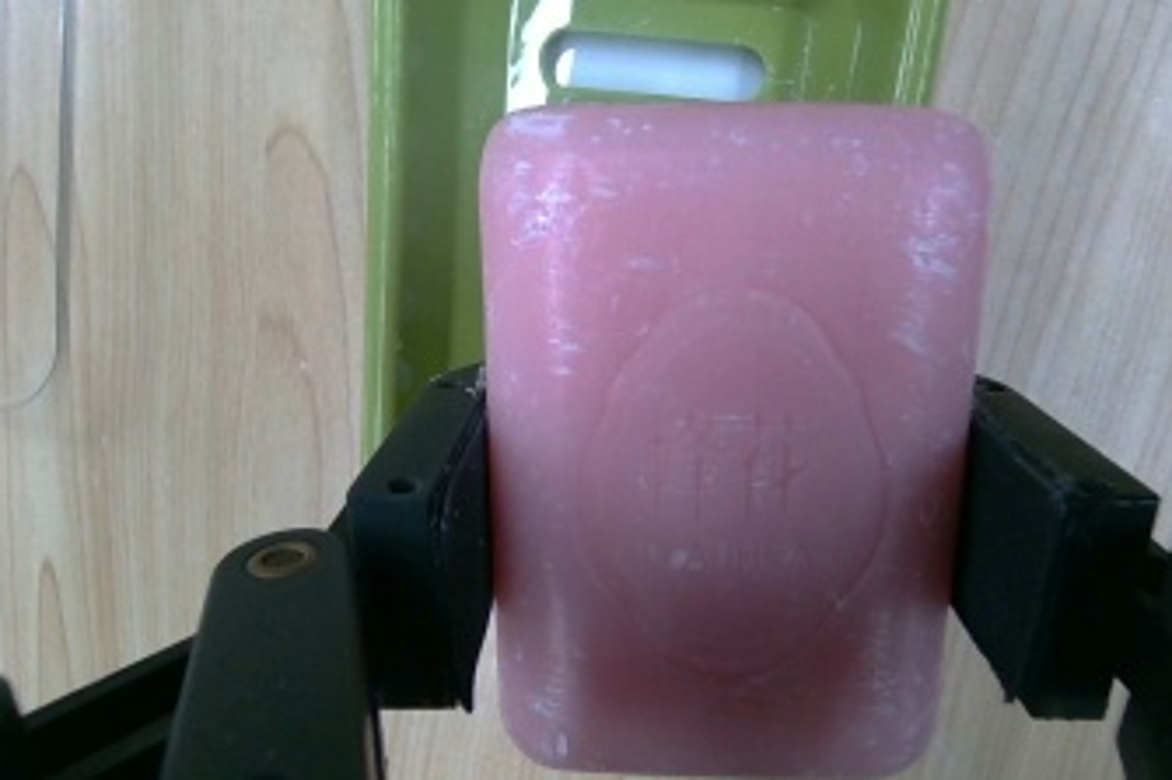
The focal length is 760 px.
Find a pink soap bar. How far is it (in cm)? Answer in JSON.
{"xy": [732, 246], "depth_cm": 7.0}
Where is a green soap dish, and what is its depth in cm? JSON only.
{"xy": [488, 50], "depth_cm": 14.7}
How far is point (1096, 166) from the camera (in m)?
0.154
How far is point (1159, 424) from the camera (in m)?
0.165
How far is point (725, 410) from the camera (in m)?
0.072
